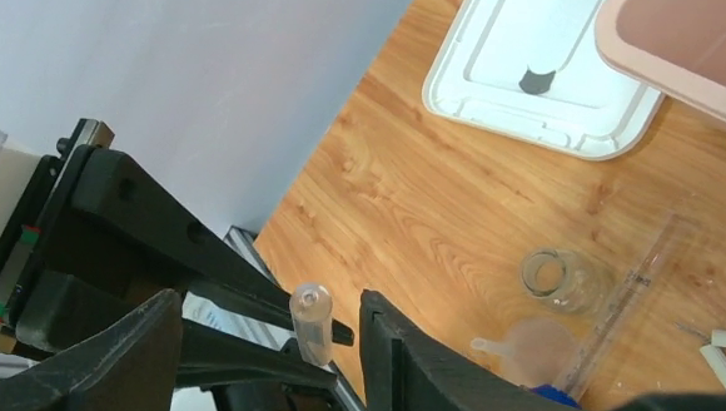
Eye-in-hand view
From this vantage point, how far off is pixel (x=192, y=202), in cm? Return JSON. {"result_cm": 68.8}
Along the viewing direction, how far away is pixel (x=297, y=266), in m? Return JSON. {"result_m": 0.651}
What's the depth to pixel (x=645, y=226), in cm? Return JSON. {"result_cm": 42.8}
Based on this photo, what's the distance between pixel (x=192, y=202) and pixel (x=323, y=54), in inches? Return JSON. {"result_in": 9.9}
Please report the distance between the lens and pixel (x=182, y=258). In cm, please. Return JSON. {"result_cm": 18.2}
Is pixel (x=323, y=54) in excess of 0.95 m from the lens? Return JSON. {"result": false}
